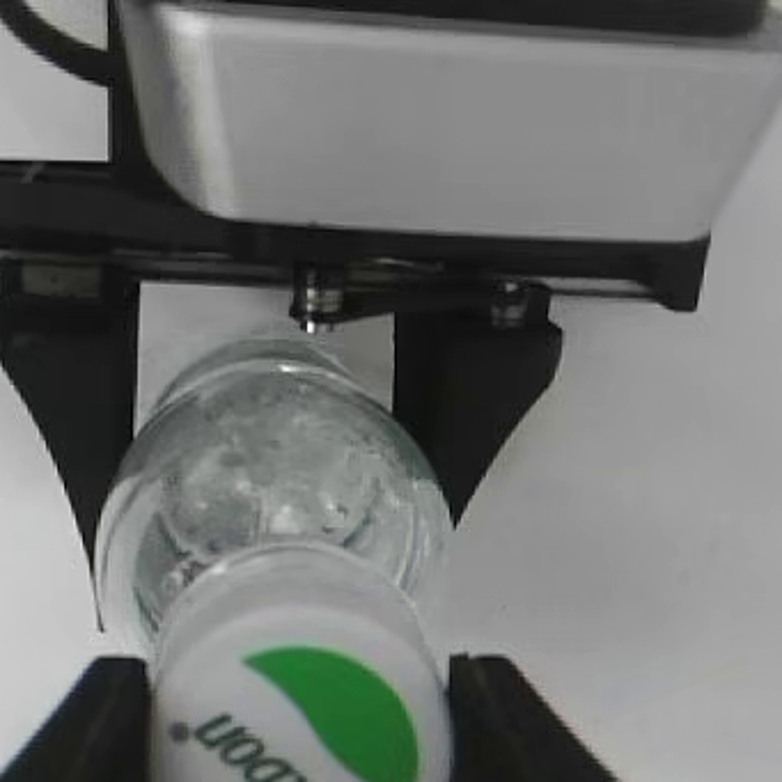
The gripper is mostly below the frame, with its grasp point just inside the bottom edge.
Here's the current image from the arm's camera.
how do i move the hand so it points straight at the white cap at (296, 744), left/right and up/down left: 0.1 cm, up: 0.8 cm
